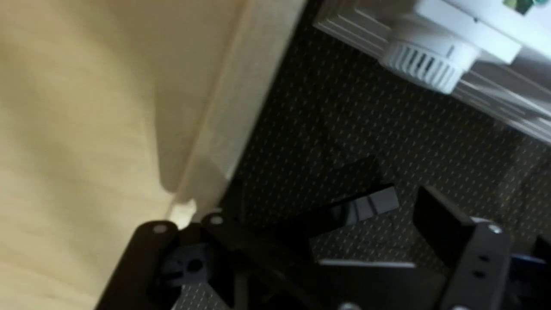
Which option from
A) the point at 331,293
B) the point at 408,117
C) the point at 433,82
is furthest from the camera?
the point at 408,117

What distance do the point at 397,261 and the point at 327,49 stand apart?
0.71 m

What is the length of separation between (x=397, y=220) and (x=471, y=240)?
36.96 inches

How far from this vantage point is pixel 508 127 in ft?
2.91

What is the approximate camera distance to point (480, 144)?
0.90m

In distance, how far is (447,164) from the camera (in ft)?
3.02

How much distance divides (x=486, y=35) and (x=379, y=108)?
2.168 feet

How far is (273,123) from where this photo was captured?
33.44 inches

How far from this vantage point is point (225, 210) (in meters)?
0.12

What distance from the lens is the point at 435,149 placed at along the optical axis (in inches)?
35.57

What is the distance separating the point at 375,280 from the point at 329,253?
97.0 centimetres

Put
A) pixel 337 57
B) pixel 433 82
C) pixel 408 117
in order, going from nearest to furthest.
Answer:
1. pixel 433 82
2. pixel 337 57
3. pixel 408 117

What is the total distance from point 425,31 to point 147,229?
221 millimetres

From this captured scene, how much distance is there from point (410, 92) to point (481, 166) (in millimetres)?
327

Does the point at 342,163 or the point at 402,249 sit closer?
the point at 342,163

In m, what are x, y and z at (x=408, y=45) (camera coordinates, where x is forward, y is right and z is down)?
(0.234, 0.099, -0.082)

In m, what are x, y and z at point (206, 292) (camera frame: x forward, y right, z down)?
(1.034, -0.226, 0.444)

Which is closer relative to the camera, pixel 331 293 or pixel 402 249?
pixel 331 293

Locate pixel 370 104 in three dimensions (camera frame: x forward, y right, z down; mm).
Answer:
(848, 255, -139)

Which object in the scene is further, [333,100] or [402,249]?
[402,249]

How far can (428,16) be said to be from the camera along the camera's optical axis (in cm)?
20.6

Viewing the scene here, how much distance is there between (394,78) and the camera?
825 mm

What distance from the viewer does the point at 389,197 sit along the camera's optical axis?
34.81 inches
